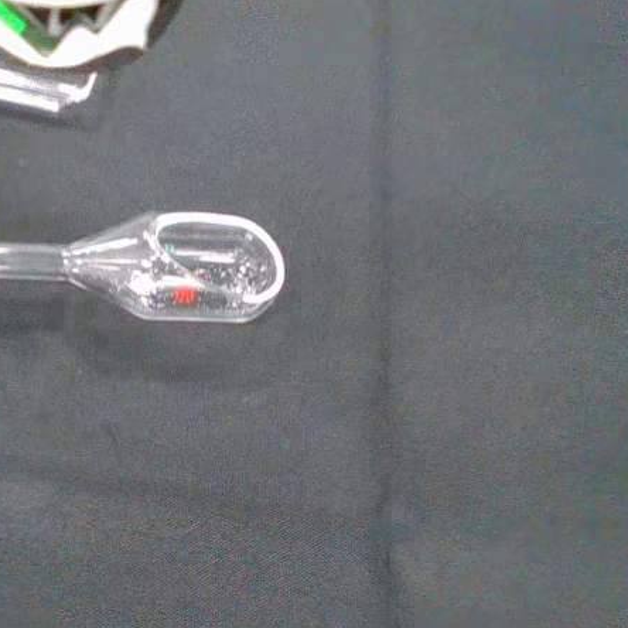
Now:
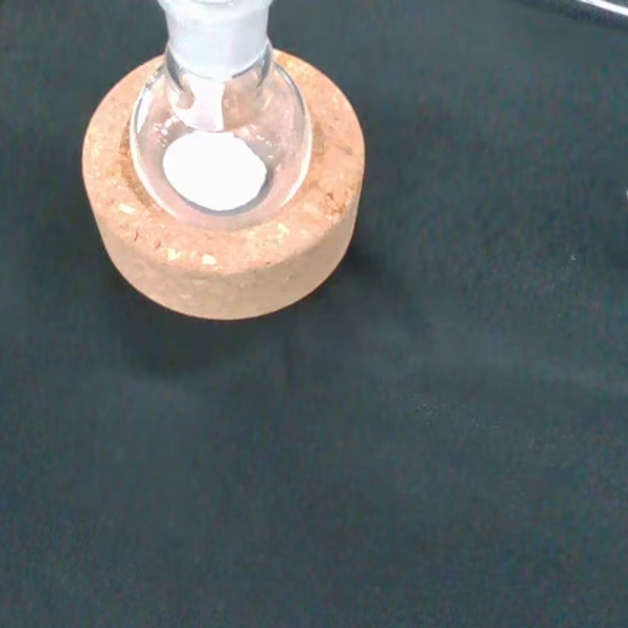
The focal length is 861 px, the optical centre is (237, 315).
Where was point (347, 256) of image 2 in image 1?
out of view
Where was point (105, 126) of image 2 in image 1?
out of view
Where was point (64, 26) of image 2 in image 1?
out of view
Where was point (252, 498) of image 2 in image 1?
out of view
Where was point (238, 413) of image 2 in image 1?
out of view
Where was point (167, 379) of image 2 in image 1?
out of view
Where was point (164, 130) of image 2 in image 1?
out of view
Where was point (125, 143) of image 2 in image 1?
out of view
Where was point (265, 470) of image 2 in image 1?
out of view
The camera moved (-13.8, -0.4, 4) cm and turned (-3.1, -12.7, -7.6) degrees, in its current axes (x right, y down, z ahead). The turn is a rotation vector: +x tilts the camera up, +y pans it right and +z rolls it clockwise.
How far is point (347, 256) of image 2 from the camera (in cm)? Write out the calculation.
Same point in image 1: out of view, so can't triangulate
Estimated depth ~ 26.0 cm
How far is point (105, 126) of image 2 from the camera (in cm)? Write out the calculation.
Same point in image 1: out of view, so can't triangulate
Estimated depth ~ 24.5 cm
